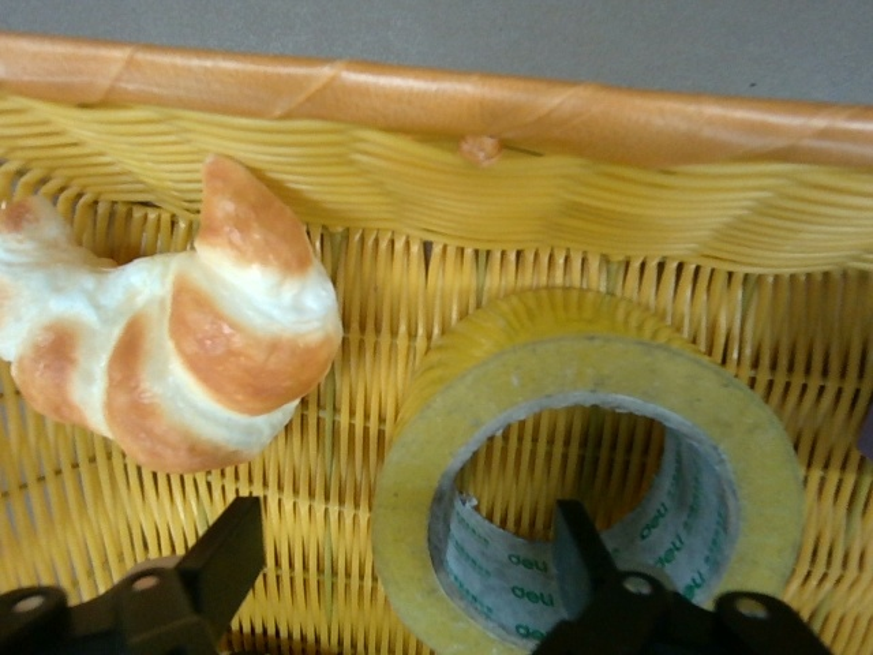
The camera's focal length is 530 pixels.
**Question:** Want the tape located at (716, 524) closer to the image centre? Push it from which side, left or right?
**Answer:** right

**Question:** If I draw an arrow from the tape located at (716, 524) to the gripper, does it point left or right?
**Answer:** left

